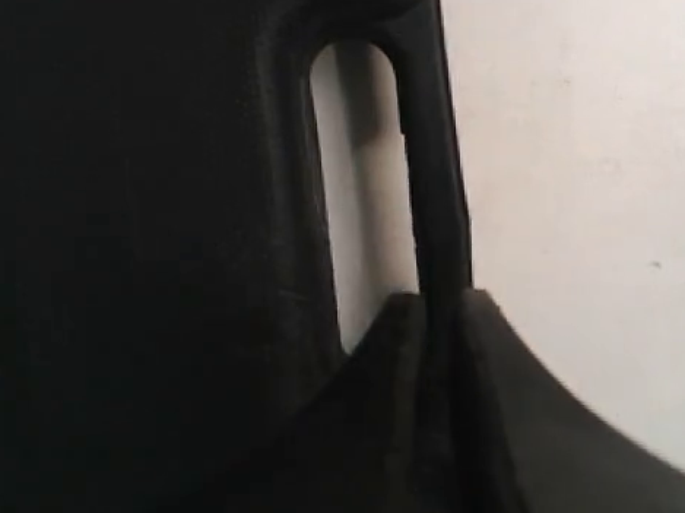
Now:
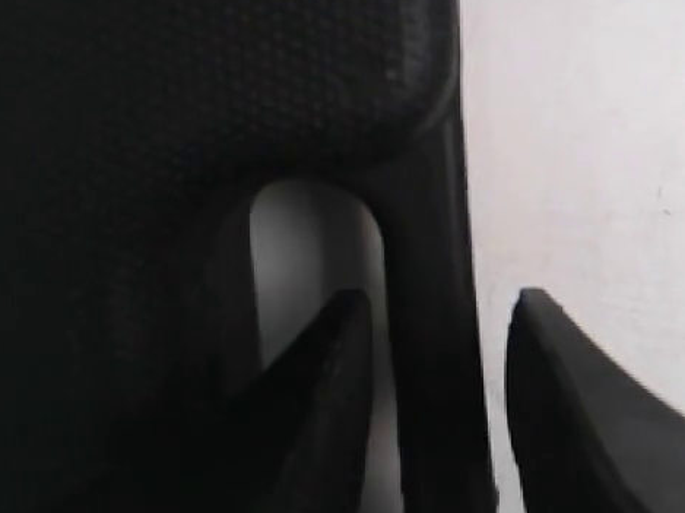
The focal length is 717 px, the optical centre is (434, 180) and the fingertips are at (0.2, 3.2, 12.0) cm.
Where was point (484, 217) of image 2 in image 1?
[456, 76]
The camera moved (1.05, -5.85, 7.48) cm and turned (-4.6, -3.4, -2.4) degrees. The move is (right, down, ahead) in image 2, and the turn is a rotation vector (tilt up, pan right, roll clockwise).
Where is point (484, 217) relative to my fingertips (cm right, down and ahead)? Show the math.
Same point in image 1: (456, 76)
Lens distortion: small
Corrected for the turn = (456, 76) rotated by (4.6, 3.4, 2.4) degrees = (505, 18)
Parallax in y = 18 - 217 = -199 px
Pixels from centre = 18 - 180 = -162 px
Depth = (focal length · move down - pixels from centre · move ahead) / parallax = (717 · (-5.85) - (-162) · 7.48) / (-199) = (-4194.45 - (-1211.76)) / (-199) = -2982.69 / (-199) = 15.0 cm
Right of the camera = (x - centre x) · depth / focal length = (484 - 434) · 15.0 / 717 = 1.0 cm
Down from the camera = (y - centre y) · depth / focal length = (217 - 180) · 15.0 / 717 = 0.8 cm
From the fingertips = (right, down, depth) - fingertips = (1.0, 0.8, 15.0) - (0.2, 3.2, 12.0) = (0.8, -2.4, 3.0) cm
Would the fingertips close on that exact spot? no
